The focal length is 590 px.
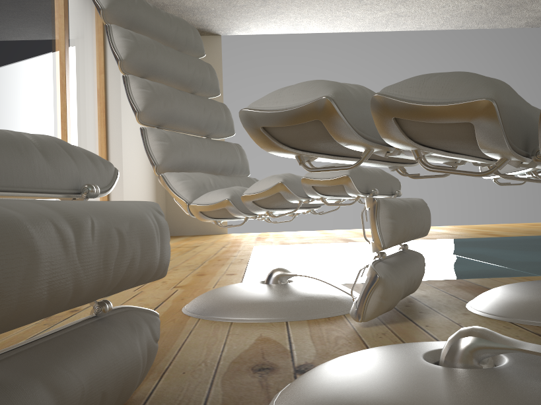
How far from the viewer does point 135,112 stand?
5.26ft

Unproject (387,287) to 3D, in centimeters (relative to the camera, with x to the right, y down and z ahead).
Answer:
(27, 20, 135)

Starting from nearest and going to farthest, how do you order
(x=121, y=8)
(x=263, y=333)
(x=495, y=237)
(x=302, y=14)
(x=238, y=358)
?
(x=238, y=358), (x=263, y=333), (x=121, y=8), (x=495, y=237), (x=302, y=14)

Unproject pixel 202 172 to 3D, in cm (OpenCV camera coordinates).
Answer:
(-21, -9, 180)

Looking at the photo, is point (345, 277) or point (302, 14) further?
point (302, 14)

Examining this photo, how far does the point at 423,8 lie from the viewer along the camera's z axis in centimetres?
642

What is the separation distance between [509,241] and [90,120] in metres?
3.28

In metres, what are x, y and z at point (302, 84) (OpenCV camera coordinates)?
(0.04, -0.13, 0.65)

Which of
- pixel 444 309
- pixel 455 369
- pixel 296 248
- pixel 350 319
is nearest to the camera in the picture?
pixel 455 369

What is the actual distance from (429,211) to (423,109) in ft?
3.99

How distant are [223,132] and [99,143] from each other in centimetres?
314

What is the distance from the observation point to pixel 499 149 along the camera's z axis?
1.83ft

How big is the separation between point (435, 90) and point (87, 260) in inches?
15.4

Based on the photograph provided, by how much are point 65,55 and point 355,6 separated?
3.41 meters

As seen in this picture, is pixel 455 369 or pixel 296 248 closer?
pixel 455 369

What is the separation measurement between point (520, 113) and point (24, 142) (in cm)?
57

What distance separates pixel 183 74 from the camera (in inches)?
74.3

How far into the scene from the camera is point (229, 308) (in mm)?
1535

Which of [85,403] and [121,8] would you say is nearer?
[85,403]

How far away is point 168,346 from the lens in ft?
4.08

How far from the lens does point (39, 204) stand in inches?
23.6

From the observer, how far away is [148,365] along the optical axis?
847 millimetres

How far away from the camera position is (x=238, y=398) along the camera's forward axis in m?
0.88
